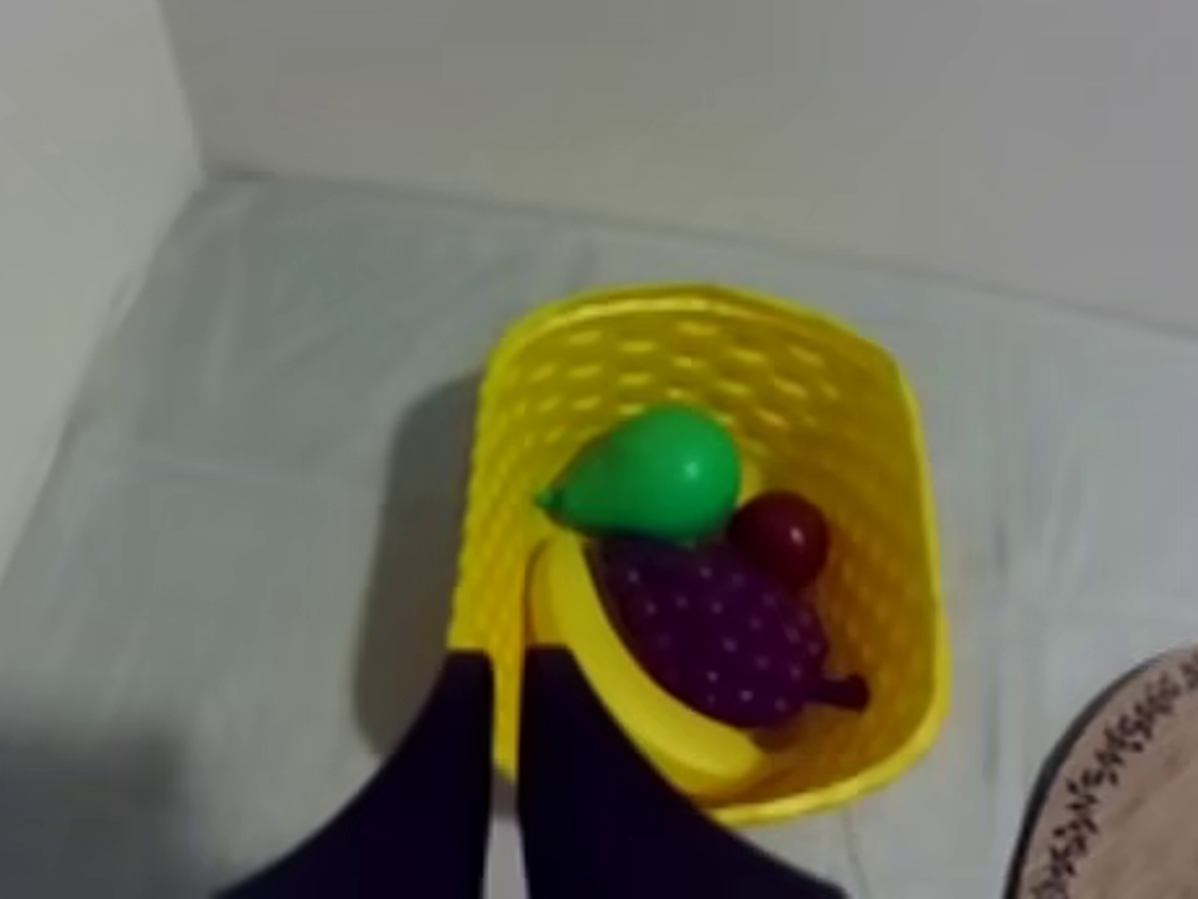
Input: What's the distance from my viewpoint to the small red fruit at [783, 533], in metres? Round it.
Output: Its depth is about 0.45 m.
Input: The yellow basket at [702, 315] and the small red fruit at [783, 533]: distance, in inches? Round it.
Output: It's about 4 in.
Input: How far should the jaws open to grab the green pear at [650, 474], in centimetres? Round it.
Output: I'd put it at 8 cm.
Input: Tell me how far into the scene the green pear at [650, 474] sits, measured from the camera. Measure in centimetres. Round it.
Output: The green pear at [650, 474] sits about 47 cm away.
